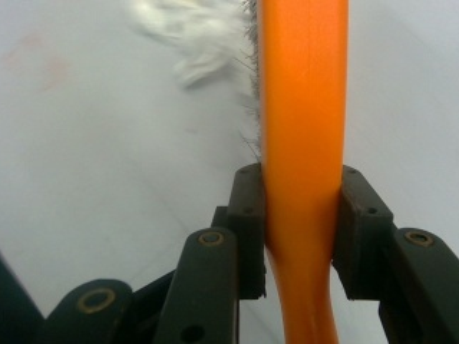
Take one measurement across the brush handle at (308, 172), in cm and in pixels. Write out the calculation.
Actual span ≈ 2.2 cm
Endpoints: (263, 172), (340, 172)
Span in pixels = 340 - 263 = 77 px
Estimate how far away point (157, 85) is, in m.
0.219
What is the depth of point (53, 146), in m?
0.219
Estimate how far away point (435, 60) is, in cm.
20.8
